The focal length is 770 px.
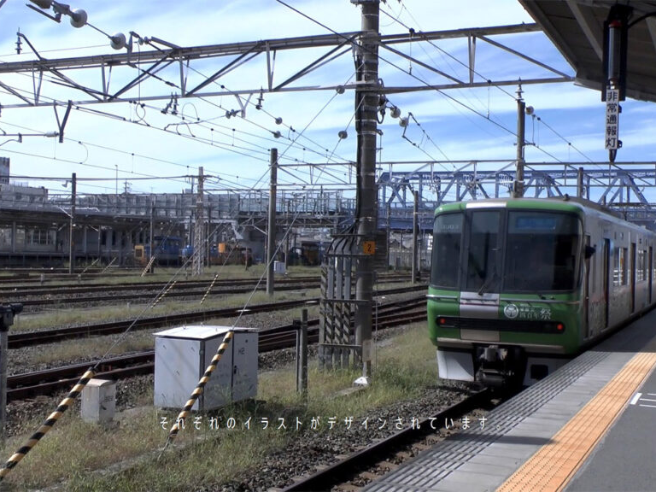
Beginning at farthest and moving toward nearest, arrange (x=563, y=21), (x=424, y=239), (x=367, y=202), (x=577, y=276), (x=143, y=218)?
1. (x=424, y=239)
2. (x=143, y=218)
3. (x=367, y=202)
4. (x=577, y=276)
5. (x=563, y=21)

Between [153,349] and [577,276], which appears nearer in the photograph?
[577,276]

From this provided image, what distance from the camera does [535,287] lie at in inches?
430

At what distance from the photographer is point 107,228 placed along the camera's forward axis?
2553 inches

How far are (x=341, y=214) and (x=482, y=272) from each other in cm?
4099

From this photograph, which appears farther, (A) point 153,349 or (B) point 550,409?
(A) point 153,349

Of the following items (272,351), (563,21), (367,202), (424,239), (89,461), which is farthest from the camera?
(424,239)

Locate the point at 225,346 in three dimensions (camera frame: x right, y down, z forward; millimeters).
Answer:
(-1212, 1182, 9056)

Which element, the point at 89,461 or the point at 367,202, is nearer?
the point at 89,461

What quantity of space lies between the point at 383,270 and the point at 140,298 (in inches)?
1586

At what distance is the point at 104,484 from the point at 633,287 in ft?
44.4

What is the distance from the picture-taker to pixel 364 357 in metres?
12.1

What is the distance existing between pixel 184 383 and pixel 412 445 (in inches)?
110

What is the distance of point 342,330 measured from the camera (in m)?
13.1

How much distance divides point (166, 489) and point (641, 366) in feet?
22.4

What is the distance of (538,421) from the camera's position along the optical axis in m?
7.50

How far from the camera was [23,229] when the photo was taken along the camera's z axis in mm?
65981

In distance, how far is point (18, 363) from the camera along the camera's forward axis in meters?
14.6

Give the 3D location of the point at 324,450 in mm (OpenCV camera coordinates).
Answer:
(-40, 2136, 8039)

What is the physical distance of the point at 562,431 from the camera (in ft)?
22.9

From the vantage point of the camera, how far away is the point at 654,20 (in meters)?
7.33

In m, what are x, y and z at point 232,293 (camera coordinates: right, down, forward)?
(-4.07, 2.02, 32.85)

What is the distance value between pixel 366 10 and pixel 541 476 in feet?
29.3
